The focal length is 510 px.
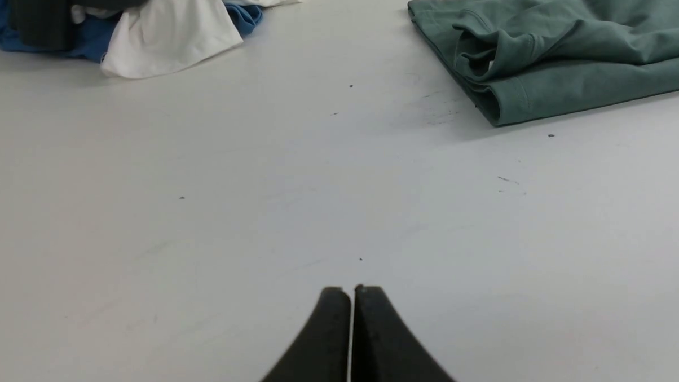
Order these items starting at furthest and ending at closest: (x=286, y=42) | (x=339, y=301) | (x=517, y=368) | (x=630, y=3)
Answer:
(x=286, y=42)
(x=630, y=3)
(x=517, y=368)
(x=339, y=301)

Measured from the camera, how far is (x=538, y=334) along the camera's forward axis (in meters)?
0.25

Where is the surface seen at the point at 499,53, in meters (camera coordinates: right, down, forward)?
(0.115, -0.099, 0.368)

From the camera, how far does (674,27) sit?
41.4 centimetres

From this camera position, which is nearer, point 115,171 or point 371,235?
point 371,235

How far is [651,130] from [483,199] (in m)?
0.14

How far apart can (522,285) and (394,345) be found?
20.5cm

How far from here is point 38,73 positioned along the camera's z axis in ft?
1.82

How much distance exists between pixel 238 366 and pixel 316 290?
0.06 metres

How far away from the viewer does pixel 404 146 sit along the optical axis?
14.89 inches

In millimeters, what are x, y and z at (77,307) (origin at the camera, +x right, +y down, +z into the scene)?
(-152, 67, 296)

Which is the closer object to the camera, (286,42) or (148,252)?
(148,252)

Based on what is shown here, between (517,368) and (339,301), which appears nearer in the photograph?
(339,301)

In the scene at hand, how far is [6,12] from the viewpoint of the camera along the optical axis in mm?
591

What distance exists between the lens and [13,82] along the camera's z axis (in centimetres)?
54.6

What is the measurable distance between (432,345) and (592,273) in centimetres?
9.7

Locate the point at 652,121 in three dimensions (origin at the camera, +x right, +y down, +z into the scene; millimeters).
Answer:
(223, -49, 364)

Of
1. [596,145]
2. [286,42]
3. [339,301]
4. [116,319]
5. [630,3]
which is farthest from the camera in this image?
[286,42]

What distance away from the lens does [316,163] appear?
1.229 feet

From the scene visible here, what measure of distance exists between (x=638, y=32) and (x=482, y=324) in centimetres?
31.1

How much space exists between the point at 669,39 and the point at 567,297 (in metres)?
0.24

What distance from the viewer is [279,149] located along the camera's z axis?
0.39 m

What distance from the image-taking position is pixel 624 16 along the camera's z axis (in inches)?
17.69
